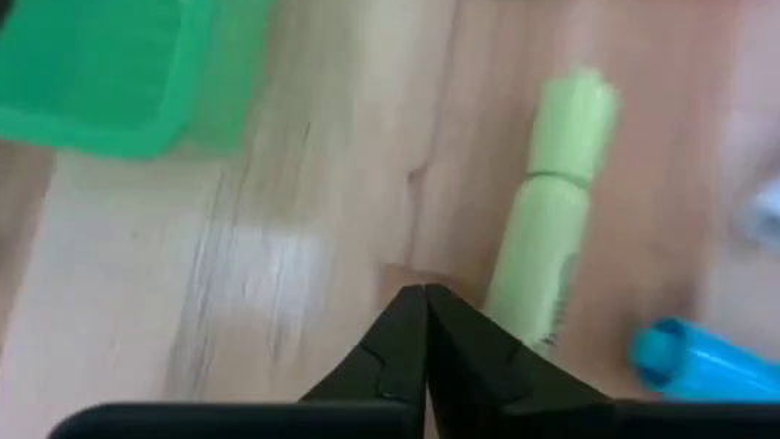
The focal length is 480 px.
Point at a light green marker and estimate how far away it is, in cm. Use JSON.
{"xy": [555, 209], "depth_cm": 11.1}
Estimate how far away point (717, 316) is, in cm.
12.3
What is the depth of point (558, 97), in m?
0.116
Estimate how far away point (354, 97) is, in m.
0.131
